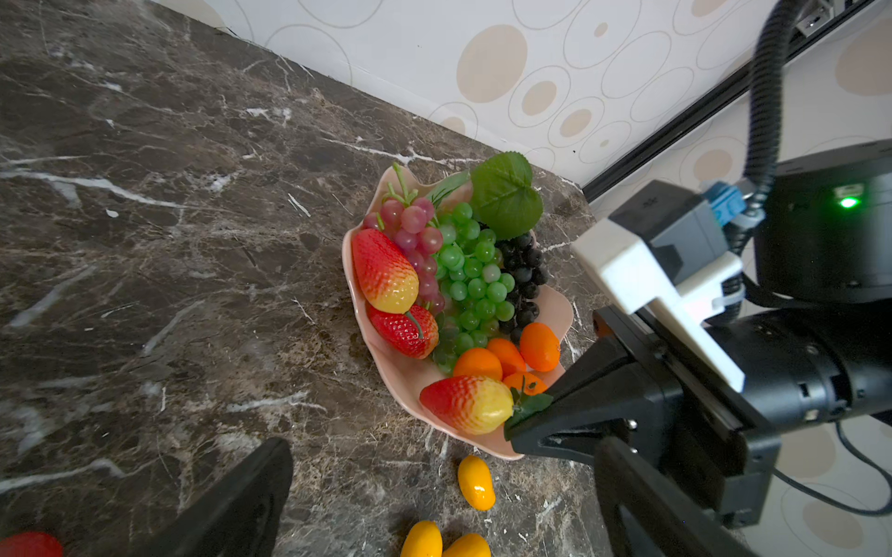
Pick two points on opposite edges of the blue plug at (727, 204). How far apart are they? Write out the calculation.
Actual size: about 1.6 cm
Edges: (716, 182), (735, 218)
Size in pixels = sqrt((735 - 716)^2 + (218 - 182)^2) = 41 px
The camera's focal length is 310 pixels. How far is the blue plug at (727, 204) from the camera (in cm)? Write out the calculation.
Distance = focal length * actual size / size in pixels = 310 * 1.6 / 41 = 12.1 cm
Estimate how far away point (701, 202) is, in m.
0.115
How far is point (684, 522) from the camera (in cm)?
6.2
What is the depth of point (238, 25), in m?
0.330
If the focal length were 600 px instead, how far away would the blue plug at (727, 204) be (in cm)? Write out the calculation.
Distance = focal length * actual size / size in pixels = 600 * 1.6 / 41 = 23.4 cm
